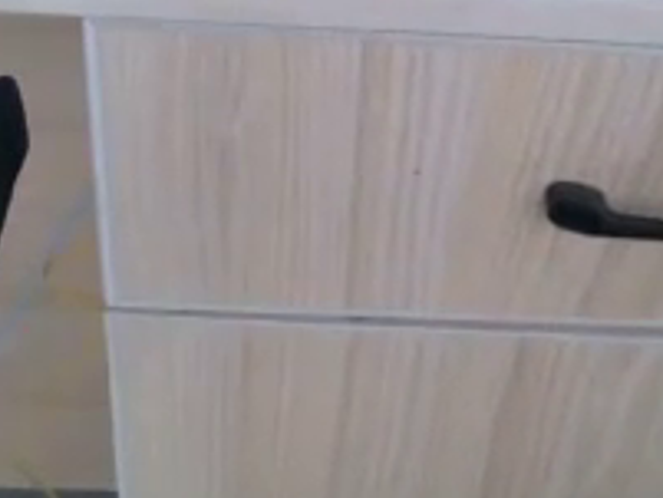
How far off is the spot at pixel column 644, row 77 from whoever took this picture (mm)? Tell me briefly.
About 357 mm from the camera.
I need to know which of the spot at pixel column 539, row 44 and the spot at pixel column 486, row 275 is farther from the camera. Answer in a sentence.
The spot at pixel column 486, row 275 lies farther out.
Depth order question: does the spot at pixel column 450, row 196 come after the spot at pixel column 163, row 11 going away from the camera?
Yes.
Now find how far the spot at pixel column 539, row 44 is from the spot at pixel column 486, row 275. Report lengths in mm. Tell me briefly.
Roughly 106 mm.
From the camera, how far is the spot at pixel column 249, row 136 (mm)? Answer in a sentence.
It's about 373 mm away.
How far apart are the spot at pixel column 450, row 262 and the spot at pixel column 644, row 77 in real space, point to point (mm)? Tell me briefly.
104 mm
